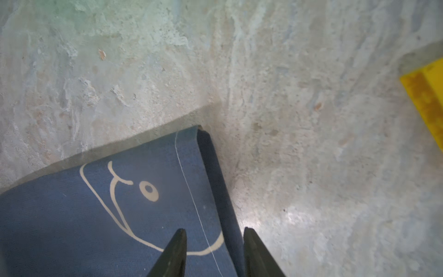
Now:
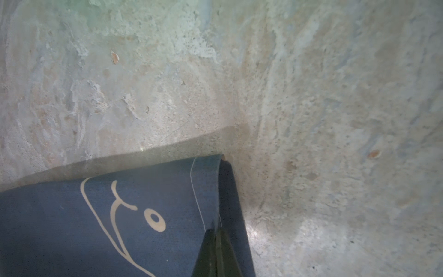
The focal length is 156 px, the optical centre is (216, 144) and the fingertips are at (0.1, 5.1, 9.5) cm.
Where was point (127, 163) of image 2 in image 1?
[120, 147]
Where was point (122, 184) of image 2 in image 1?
[117, 163]
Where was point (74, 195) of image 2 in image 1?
[75, 180]
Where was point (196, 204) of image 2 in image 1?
[181, 172]
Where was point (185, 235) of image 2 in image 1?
[175, 200]
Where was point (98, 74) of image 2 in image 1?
[88, 71]
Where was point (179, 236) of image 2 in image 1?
[170, 202]
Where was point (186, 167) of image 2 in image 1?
[171, 141]
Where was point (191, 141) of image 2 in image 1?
[174, 119]
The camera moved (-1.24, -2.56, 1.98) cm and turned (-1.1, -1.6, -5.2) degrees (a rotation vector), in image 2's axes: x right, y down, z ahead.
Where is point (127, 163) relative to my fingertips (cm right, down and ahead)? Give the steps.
In image 1: (120, 147)
Lens distortion: small
With the camera's turn undone = (120, 147) rotated by (1.1, 1.6, 5.2) degrees = (126, 136)
Shift in y = 136 - 163 = -27 px
Pixels from centre = 136 - 144 = -8 px
Depth = (focal length · move down - pixels from centre · move ahead) / shift = (156 · (-2.56) - (-8) · 1.98) / (-27) = (-399.36 - (-15.84)) / (-27) = -383.52 / (-27) = 14.2 cm
Right of the camera = (x - centre x) · depth / focal length = (127 - 216) · 14.2 / 156 = -8.1 cm
Down from the camera = (y - centre y) · depth / focal length = (163 - 144) · 14.2 / 156 = 1.7 cm
Offset = (right, down, depth) - fingertips = (-8.1, 1.7, 14.2) - (0.1, 5.1, 9.5) = (-8.2, -3.4, 4.7) cm
Would the fingertips close on that exact spot? no
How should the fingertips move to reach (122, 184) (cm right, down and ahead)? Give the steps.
In image 1: (117, 163)
Lens distortion: small
With the camera's turn undone = (117, 163) rotated by (1.1, 1.6, 5.2) degrees = (122, 151)
Shift in y = 151 - 184 = -33 px
Pixels from centre = 151 - 144 = 7 px
Depth = (focal length · move down - pixels from centre · move ahead) / shift = (156 · (-2.56) - 7 · 1.98) / (-33) = (-399.36 - 13.86) / (-33) = -413.22 / (-33) = 12.5 cm
Right of the camera ≈ -7.5 cm
Down from the camera ≈ 3.0 cm
Offset = (right, down, depth) - fingertips = (-7.5, 3.0, 12.5) - (0.1, 5.1, 9.5) = (-7.6, -2.1, 3.0) cm
Would the fingertips close on that exact spot? no
